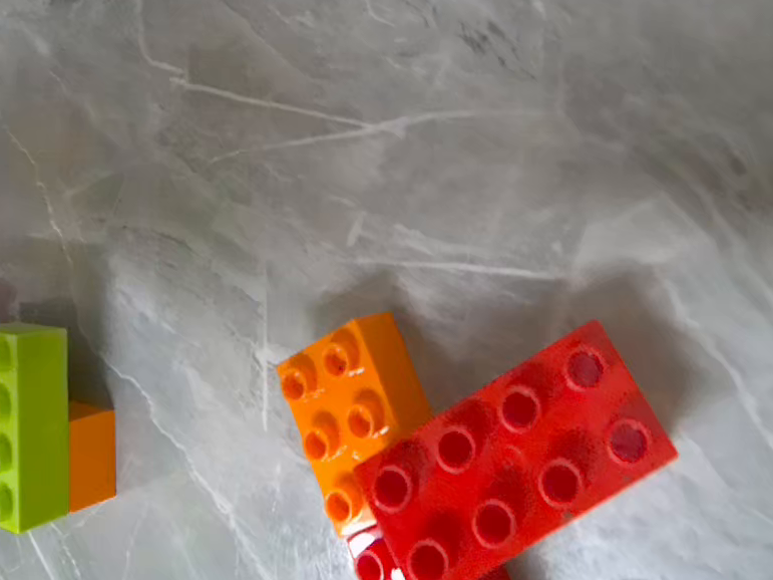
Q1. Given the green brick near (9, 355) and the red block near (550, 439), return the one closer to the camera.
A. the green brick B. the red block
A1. B.

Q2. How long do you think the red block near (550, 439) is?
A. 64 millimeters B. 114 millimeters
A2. A.

